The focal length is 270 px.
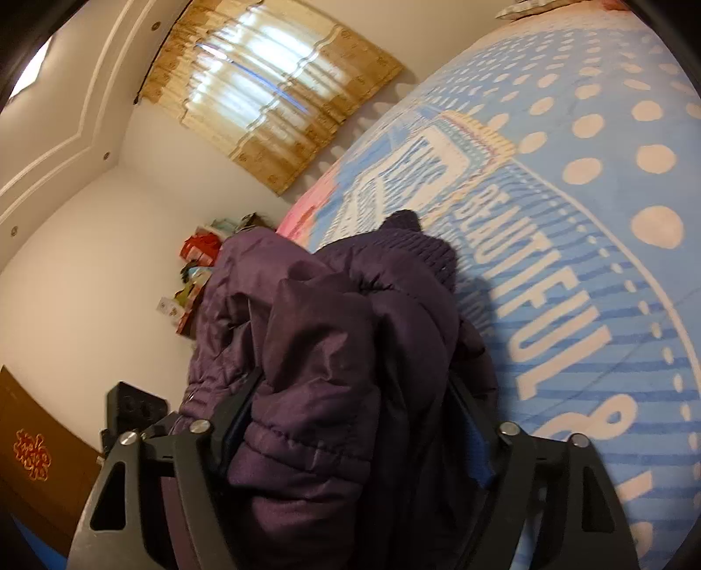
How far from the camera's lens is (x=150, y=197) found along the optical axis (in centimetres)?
202.2

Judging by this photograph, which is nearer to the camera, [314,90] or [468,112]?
[468,112]

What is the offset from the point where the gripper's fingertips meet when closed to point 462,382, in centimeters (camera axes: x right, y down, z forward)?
(3.7, -0.7, -4.1)

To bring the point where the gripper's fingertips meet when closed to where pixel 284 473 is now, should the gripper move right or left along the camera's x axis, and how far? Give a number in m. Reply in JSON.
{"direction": "left", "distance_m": 0.019}

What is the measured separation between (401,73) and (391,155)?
5.418 ft

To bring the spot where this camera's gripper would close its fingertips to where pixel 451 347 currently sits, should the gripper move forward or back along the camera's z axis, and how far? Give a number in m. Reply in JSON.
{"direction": "back", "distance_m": 0.040}

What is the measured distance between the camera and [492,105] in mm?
223

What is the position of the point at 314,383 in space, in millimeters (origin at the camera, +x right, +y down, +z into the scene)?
(-11, 22, 70)

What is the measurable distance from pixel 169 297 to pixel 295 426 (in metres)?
2.152

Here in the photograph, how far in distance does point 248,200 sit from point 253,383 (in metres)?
2.477

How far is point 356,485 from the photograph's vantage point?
0.200 feet

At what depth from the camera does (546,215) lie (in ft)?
0.369

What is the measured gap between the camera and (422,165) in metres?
0.292

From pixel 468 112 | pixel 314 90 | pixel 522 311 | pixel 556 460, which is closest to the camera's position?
pixel 556 460

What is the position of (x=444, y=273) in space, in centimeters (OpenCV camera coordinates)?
(3.9, -1.2, 11.3)

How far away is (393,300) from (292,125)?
2099mm

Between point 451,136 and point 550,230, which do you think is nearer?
point 550,230

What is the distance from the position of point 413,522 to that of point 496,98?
1.262ft

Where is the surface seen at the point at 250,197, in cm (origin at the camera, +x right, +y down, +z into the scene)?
(-93.1, -93.2, 215.9)

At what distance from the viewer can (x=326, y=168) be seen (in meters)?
1.965

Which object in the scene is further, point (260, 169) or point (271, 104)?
point (260, 169)

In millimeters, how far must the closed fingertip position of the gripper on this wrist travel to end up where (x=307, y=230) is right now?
507

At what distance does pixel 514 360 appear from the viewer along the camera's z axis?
9.5 centimetres

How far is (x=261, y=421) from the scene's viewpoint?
68 millimetres

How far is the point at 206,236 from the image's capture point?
211.6 centimetres

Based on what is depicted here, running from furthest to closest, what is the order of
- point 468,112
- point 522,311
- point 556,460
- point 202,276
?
point 202,276 > point 468,112 > point 522,311 > point 556,460
